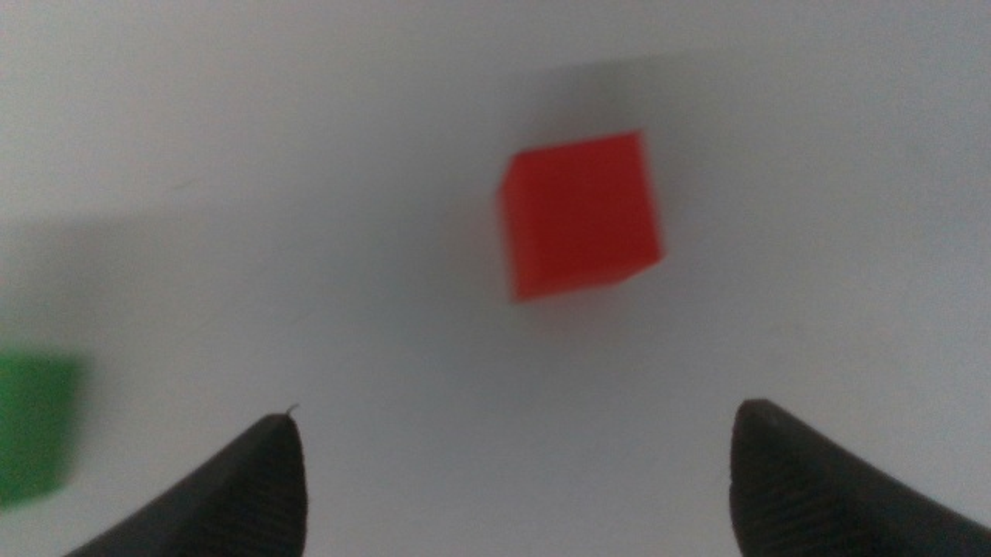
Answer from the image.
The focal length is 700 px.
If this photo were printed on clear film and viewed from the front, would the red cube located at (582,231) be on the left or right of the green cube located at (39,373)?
Right.
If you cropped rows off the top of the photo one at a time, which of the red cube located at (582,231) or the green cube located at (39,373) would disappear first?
The red cube.
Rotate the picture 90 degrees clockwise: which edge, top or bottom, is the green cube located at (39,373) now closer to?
Top.
